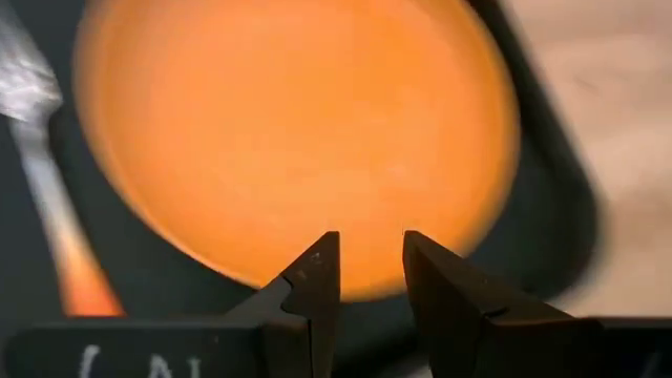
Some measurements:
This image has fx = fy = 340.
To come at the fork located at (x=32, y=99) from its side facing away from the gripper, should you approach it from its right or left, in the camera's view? left
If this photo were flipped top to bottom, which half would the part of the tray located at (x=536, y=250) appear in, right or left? right
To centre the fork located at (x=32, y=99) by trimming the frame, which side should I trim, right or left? right
